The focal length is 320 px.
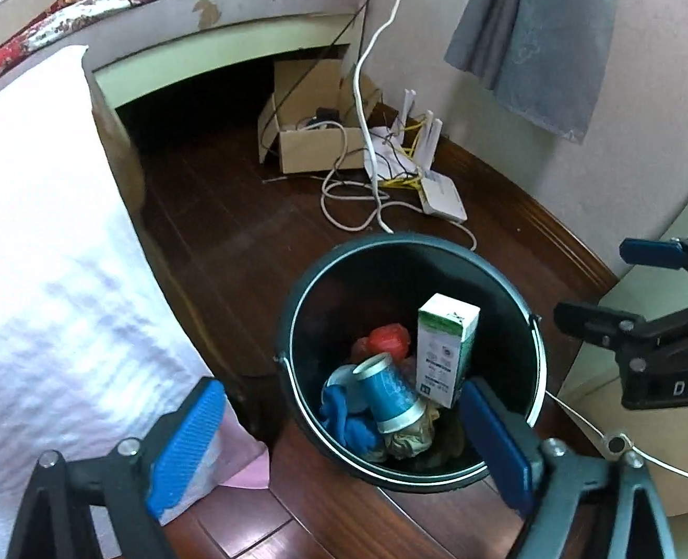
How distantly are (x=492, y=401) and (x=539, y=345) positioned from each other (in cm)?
21.1

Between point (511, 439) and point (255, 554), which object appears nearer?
point (511, 439)

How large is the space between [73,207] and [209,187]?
0.721 m

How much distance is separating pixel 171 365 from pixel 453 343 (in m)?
0.265

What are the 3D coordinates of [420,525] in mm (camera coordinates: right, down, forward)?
(113, 352, 350)

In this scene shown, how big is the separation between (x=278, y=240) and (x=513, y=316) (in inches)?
18.02

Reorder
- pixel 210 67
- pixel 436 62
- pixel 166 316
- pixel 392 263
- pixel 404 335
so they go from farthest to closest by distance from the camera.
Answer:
pixel 436 62 → pixel 210 67 → pixel 404 335 → pixel 392 263 → pixel 166 316

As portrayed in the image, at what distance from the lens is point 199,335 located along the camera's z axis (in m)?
0.391

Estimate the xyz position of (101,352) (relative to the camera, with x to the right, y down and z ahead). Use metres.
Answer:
(-0.077, 0.022, 0.078)

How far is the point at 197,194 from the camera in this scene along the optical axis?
681 mm

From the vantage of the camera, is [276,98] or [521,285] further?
[276,98]

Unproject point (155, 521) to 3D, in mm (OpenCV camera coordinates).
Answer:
(-43, 54, 47)

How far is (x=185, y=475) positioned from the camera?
7.6cm

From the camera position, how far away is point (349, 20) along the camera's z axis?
66.7 centimetres

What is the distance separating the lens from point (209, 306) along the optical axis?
0.522 meters

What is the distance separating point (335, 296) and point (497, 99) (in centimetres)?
46.5

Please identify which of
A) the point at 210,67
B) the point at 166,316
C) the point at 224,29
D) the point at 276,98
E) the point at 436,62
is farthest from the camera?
the point at 276,98

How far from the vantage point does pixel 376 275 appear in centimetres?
34.9

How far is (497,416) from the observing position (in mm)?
84

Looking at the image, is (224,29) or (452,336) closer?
(452,336)

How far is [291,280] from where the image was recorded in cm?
57.0

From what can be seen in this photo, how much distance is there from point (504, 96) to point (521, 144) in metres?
0.236

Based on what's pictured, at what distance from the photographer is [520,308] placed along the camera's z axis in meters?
0.284
